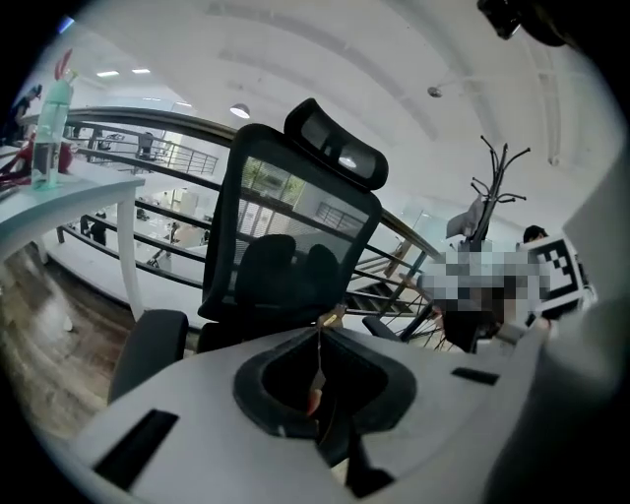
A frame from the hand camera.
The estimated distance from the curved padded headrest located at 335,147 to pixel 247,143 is twenty-five centimetres.
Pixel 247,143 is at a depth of twenty-eight centimetres.
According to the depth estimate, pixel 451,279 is thirteen centimetres from the camera.
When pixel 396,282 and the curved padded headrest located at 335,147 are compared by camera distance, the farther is pixel 396,282.
